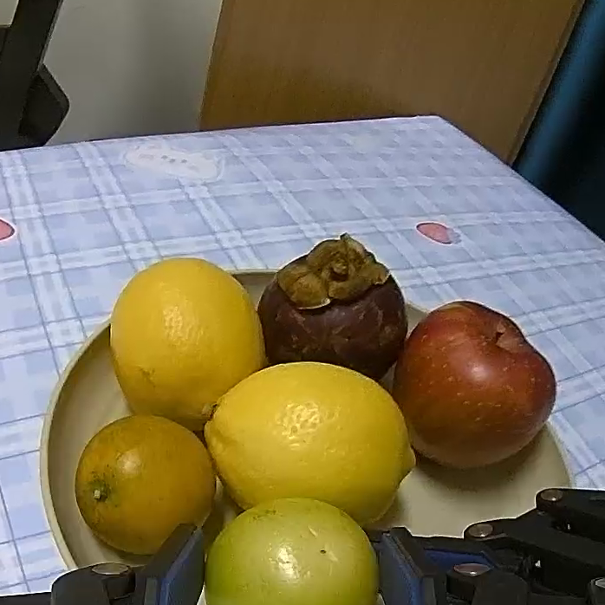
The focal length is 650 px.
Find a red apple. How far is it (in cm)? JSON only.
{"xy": [474, 383], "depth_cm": 21.7}
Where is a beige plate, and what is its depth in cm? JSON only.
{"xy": [54, 461], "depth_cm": 19.7}
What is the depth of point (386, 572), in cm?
14.6
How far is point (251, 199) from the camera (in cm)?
37.8
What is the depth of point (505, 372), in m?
0.22
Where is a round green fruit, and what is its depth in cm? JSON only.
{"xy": [292, 574], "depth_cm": 14.4}
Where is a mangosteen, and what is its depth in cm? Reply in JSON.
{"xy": [335, 314], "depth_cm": 23.4}
